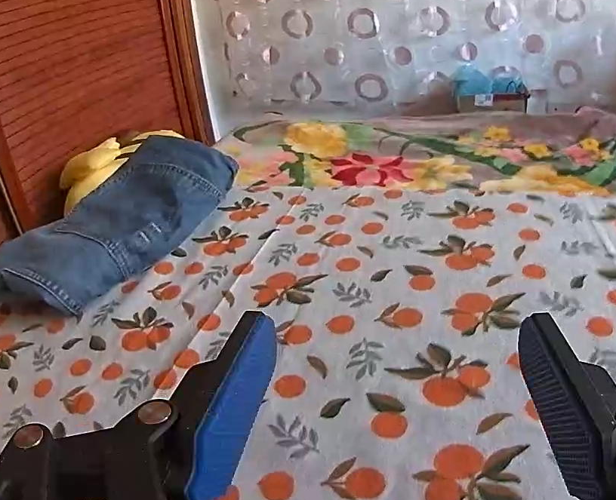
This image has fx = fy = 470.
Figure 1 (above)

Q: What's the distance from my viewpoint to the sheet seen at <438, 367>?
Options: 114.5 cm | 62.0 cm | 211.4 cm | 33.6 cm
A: 33.6 cm
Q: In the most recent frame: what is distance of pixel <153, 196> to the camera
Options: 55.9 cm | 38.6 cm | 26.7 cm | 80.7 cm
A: 55.9 cm
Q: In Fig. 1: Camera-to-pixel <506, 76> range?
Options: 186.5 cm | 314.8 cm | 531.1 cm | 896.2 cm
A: 186.5 cm
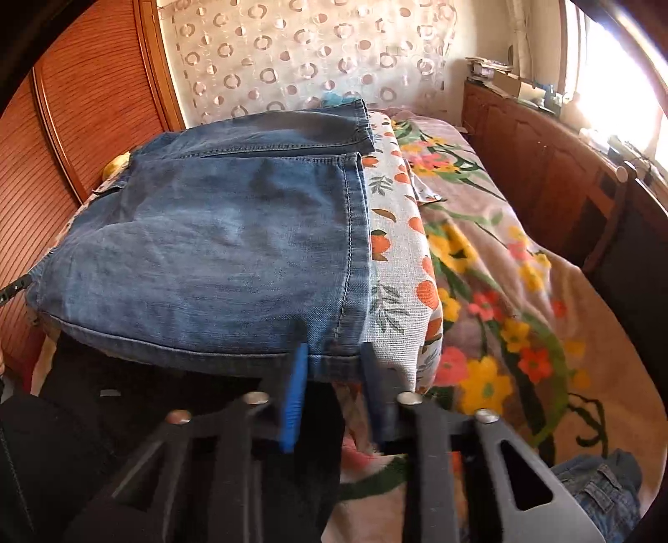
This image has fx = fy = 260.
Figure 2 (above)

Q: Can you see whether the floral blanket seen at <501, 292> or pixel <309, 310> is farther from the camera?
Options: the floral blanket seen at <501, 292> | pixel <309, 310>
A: the floral blanket seen at <501, 292>
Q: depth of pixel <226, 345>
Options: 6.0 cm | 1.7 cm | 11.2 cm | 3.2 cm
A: 11.2 cm
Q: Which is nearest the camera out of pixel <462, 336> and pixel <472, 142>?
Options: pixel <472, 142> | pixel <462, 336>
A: pixel <462, 336>
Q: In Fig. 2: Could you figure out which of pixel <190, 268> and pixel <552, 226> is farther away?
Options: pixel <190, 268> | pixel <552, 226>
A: pixel <552, 226>
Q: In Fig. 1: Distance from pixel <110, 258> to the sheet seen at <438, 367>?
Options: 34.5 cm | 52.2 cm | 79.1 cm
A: 34.5 cm
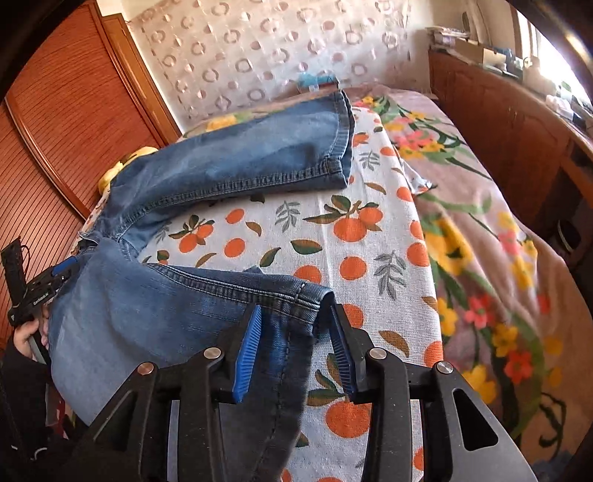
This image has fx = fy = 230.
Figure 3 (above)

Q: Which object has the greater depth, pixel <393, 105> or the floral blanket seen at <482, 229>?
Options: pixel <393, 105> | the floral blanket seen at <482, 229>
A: pixel <393, 105>
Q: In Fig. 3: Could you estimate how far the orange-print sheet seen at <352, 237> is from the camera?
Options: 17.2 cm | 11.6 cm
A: 17.2 cm
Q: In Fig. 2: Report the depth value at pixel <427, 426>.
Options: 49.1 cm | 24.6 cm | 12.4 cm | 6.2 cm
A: 6.2 cm
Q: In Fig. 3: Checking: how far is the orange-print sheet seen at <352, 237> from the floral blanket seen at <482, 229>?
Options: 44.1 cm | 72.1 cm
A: 44.1 cm
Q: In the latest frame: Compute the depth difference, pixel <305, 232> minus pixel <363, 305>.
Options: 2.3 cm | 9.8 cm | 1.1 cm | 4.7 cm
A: 4.7 cm
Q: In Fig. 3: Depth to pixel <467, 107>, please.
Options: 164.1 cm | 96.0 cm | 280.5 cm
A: 96.0 cm
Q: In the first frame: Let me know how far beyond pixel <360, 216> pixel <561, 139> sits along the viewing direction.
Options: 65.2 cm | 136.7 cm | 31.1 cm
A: 65.2 cm
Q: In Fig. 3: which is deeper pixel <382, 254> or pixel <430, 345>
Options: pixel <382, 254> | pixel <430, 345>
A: pixel <382, 254>
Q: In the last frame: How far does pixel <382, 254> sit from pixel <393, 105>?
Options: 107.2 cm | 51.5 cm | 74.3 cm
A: 107.2 cm
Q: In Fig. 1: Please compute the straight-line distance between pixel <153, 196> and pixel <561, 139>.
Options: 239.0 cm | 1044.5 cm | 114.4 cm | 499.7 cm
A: 114.4 cm
